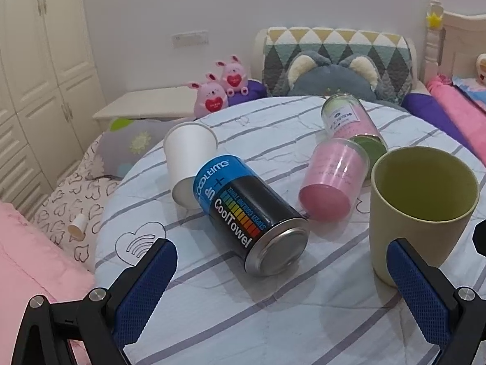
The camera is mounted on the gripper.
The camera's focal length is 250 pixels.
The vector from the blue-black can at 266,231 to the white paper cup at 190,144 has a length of 15.4 cm.
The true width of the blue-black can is 5.5 cm.
